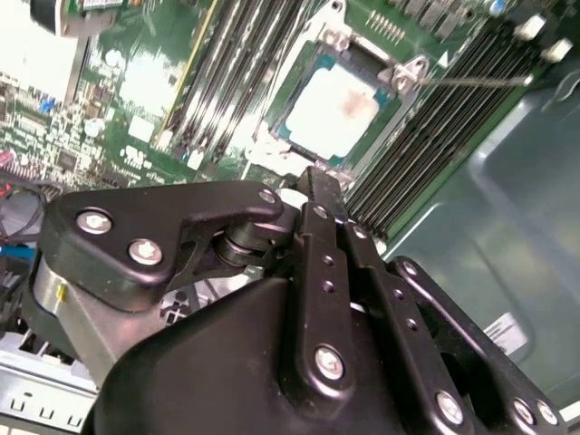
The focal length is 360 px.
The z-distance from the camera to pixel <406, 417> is 2.7 in.
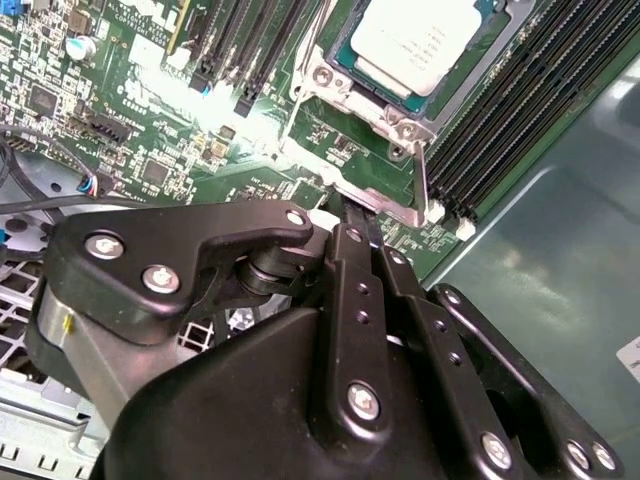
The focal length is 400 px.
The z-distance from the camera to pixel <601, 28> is 6.6 in.
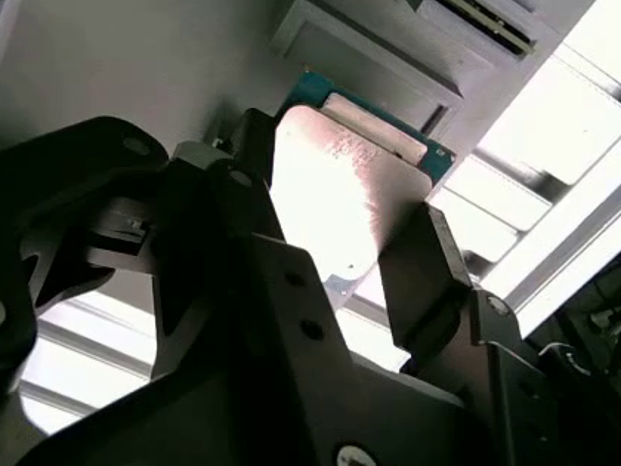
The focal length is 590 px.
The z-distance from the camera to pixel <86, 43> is 6.7 in.
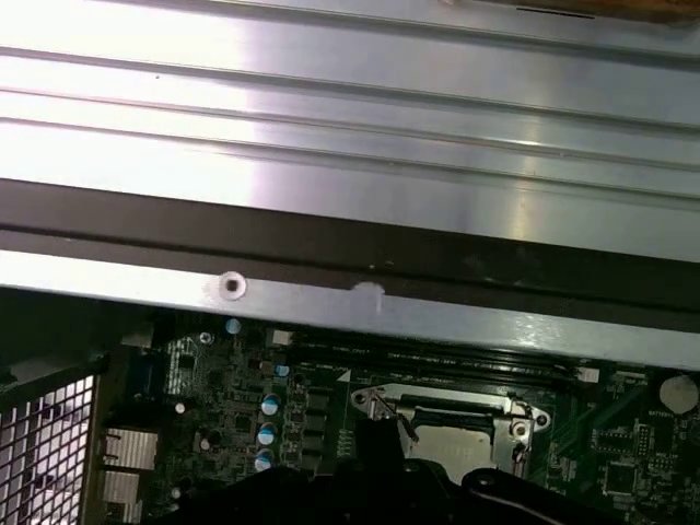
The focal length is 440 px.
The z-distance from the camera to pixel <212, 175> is 9.6 in.
